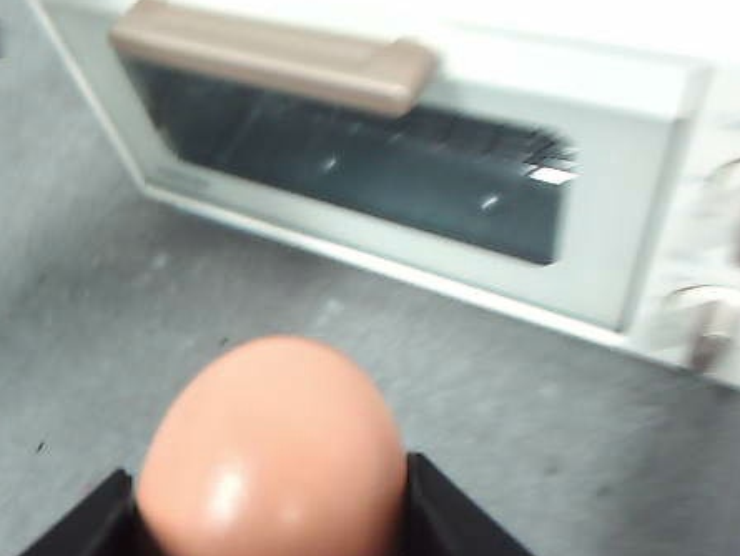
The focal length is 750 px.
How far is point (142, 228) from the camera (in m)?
0.511
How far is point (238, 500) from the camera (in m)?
0.099
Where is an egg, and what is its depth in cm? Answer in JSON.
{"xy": [271, 485], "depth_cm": 9.9}
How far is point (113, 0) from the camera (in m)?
0.333
